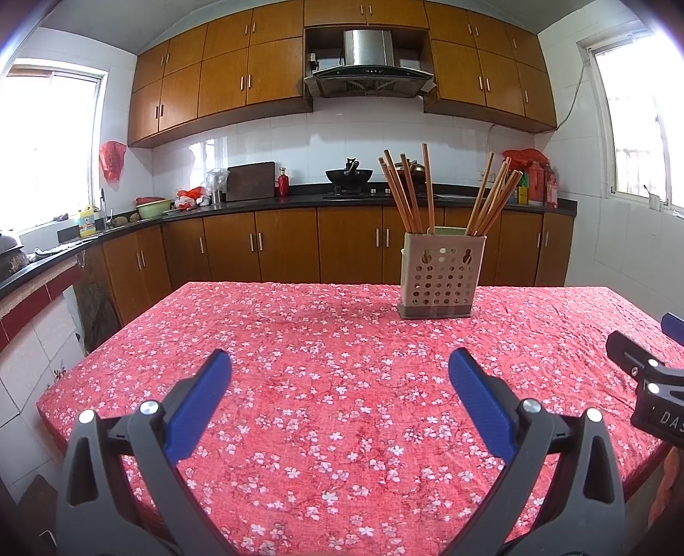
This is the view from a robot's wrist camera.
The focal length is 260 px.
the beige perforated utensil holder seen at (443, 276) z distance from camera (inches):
15
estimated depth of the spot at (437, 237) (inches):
15
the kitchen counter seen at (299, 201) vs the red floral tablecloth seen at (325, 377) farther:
kitchen counter
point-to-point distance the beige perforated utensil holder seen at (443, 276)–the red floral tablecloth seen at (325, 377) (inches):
9
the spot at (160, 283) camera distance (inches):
61
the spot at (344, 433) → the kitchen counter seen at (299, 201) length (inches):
58
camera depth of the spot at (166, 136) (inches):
64
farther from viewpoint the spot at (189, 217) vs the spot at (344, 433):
spot at (189, 217)
